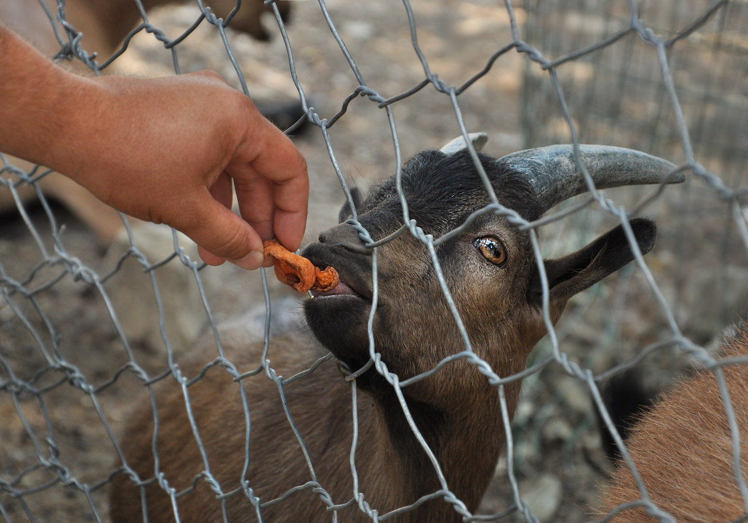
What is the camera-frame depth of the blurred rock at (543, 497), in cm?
399.6
